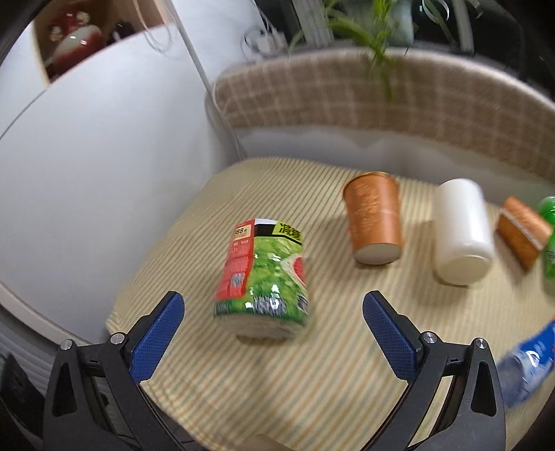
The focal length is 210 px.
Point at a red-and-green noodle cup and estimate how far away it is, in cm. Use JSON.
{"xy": [264, 278], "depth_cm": 15.5}
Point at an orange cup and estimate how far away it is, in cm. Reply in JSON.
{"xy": [375, 219], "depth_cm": 18.4}
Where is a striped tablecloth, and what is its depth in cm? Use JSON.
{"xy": [312, 382], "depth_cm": 15.4}
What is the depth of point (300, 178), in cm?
35.0
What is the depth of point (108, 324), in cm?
25.1
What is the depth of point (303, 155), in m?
0.414
